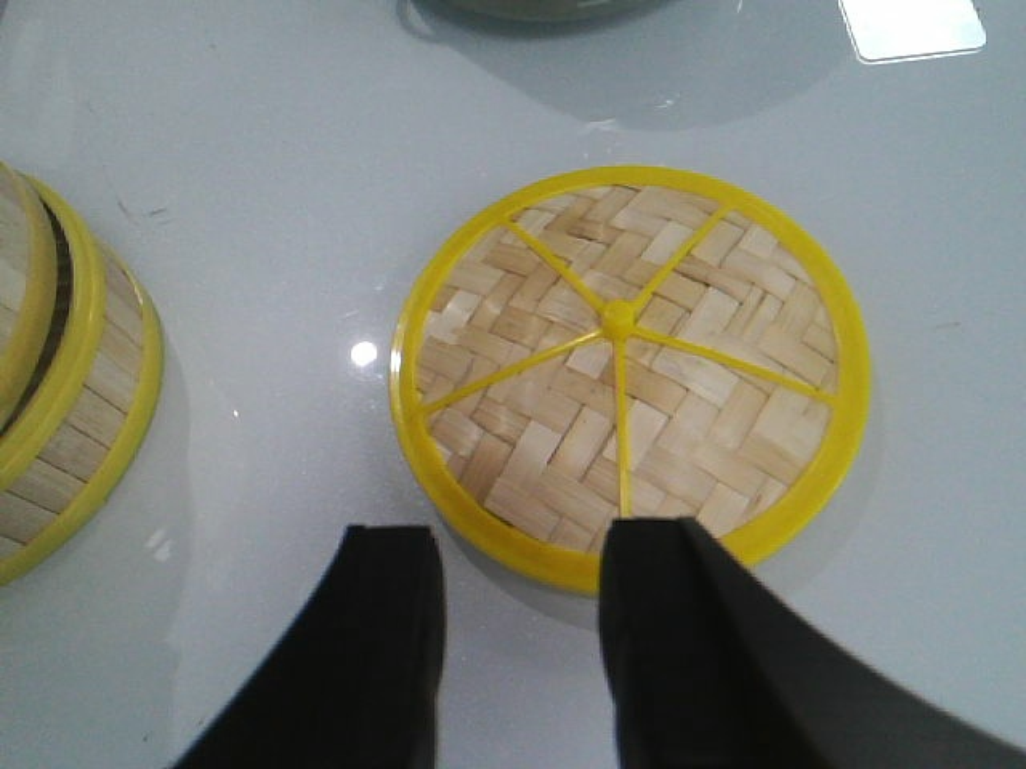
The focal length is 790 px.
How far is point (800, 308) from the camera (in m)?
0.36
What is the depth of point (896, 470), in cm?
34.9
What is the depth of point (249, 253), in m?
0.44
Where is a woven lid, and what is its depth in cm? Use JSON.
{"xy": [629, 343], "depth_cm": 34.6}
